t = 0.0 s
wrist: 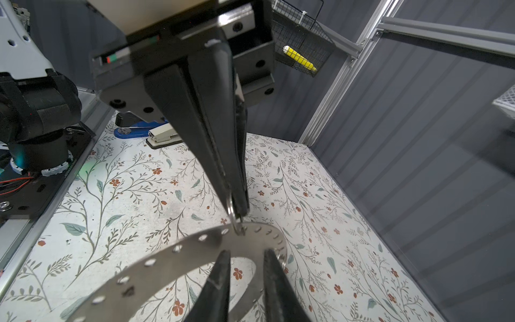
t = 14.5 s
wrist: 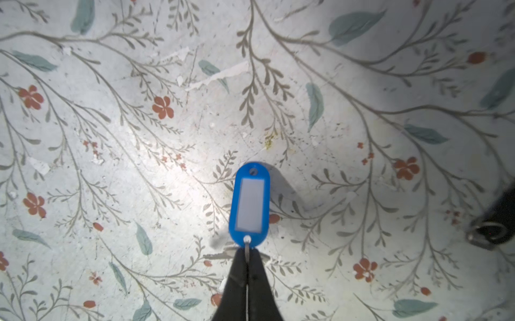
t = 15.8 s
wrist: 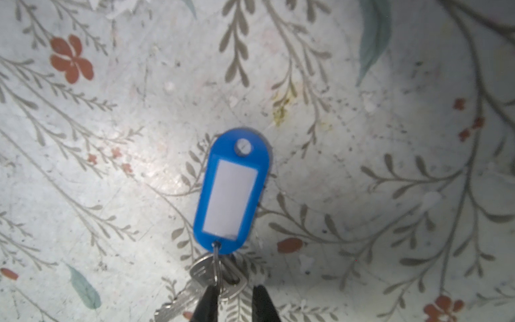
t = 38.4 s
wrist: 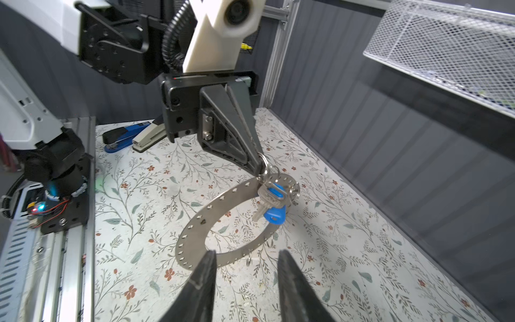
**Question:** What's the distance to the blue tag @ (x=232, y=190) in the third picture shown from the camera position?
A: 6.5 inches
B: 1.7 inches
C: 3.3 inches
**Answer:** C

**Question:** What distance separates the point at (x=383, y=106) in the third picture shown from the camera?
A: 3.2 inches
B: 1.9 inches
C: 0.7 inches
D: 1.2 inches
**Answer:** A

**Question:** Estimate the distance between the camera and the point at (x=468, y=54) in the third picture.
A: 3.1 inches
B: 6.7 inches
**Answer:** A

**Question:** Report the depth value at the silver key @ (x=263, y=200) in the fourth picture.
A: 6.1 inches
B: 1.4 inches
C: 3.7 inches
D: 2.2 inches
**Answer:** A

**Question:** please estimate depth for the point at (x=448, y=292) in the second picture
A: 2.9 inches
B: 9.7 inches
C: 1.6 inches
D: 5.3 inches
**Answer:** D

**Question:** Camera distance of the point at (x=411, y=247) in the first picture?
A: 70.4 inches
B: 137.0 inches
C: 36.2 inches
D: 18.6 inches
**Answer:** D

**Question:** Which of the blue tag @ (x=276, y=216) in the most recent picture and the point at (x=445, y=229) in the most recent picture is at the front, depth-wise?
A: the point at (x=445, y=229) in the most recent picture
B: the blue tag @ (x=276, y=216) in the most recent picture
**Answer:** B

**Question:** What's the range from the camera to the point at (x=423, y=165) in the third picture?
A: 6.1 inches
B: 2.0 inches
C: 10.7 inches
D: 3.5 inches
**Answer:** D

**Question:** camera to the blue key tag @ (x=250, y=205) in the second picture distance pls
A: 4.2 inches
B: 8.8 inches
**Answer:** A

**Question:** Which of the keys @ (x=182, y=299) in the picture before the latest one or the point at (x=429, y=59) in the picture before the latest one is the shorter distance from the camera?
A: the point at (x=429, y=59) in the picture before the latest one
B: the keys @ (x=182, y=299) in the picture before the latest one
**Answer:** A

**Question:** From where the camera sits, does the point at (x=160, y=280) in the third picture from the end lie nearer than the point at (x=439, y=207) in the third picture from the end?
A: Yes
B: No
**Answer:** B

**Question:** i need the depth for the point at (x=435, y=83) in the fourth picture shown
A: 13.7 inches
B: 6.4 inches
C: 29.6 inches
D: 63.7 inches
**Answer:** A

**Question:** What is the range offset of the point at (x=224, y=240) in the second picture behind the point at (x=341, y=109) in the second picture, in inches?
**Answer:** 0.8 inches

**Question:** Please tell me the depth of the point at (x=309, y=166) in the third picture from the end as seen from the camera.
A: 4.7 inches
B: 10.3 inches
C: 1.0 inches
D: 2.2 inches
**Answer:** A

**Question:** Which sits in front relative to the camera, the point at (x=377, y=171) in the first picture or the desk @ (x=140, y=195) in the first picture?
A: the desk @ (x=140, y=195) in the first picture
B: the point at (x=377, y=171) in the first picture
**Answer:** A

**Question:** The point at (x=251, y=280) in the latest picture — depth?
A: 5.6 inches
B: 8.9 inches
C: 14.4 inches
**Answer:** C

